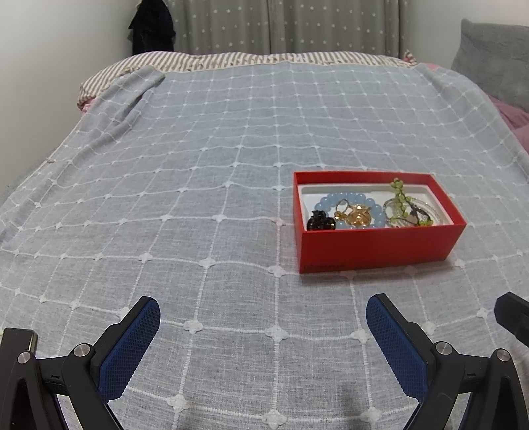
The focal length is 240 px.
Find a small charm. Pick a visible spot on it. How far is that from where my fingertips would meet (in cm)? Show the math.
Where the fingertips would meet: at (264, 285), depth: about 13.1 cm
Small charm: at (318, 221), depth: about 20.9 cm
Forward = object depth - fingertip depth = 20.9 - 13.1 = 7.8 cm
Right of the fingertips: about 4.7 cm
Down from the fingertips: about -3.5 cm
Total distance = sqrt(forward^2 + right^2 + down^2) = sqrt(7.8^2 + 4.7^2 + (-3.5)^2) = 9.8 cm
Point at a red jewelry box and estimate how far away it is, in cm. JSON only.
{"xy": [359, 248], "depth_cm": 21.0}
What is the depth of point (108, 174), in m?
0.425
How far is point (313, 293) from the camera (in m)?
0.215
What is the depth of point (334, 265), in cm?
22.6
